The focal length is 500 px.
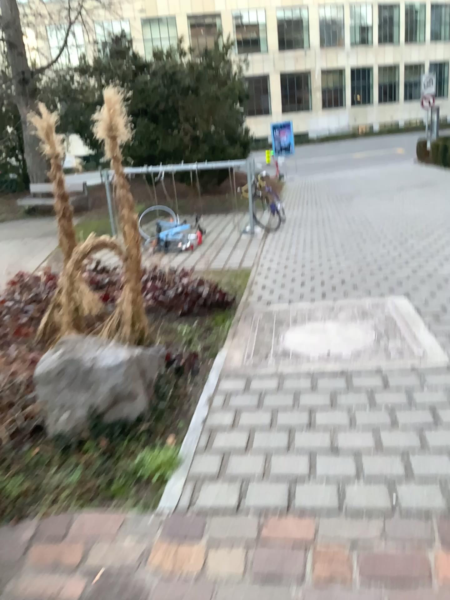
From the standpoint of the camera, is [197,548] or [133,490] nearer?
[197,548]

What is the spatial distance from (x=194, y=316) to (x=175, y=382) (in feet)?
4.19

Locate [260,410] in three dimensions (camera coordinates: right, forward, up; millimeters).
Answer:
(195, 2705, -629)

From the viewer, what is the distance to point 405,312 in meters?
3.96

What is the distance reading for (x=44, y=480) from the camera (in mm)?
2279

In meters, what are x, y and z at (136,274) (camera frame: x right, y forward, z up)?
(-0.61, 3.51, 0.13)

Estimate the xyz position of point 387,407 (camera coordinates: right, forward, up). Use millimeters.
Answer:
(844, 2604, -593)

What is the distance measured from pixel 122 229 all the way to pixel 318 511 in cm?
219

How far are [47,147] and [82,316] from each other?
1305 mm

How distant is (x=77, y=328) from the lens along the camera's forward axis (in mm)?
3881

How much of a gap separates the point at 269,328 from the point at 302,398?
121 centimetres

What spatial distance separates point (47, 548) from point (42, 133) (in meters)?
2.92

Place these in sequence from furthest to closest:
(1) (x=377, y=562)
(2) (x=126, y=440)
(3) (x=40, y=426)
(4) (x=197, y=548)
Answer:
(3) (x=40, y=426) → (2) (x=126, y=440) → (4) (x=197, y=548) → (1) (x=377, y=562)

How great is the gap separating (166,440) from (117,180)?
5.72ft

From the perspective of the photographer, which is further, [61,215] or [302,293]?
[302,293]

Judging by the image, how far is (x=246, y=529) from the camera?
1.89m

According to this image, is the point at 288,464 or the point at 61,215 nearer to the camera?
the point at 288,464

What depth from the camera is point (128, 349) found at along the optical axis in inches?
104

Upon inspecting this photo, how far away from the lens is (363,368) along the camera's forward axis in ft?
10.1

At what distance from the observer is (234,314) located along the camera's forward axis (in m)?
4.32

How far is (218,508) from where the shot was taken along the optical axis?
2.07 meters

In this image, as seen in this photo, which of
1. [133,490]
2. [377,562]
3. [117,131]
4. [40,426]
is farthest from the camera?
[117,131]

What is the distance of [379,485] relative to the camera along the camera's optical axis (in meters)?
2.01
